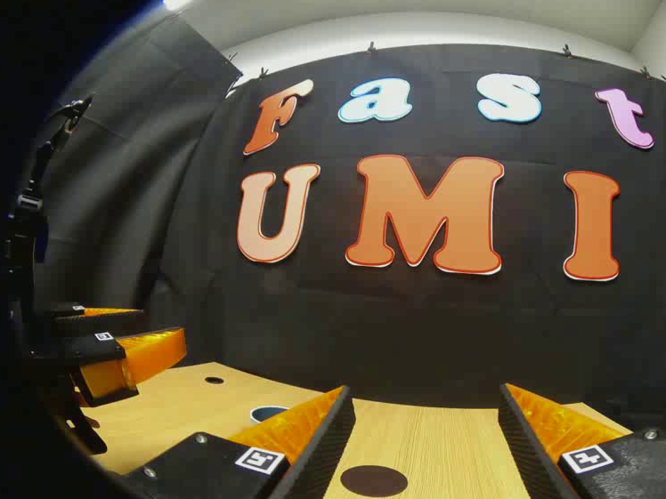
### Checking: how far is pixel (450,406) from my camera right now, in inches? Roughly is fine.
About 21 inches.

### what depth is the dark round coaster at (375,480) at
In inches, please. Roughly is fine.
About 11 inches.

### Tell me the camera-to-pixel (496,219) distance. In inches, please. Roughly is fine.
About 22 inches.

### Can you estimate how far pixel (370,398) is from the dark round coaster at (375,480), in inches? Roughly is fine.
About 14 inches.

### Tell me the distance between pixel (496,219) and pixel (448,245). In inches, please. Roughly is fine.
About 5 inches.

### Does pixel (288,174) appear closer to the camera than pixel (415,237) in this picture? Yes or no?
No.

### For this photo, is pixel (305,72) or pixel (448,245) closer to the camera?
Pixel (448,245).

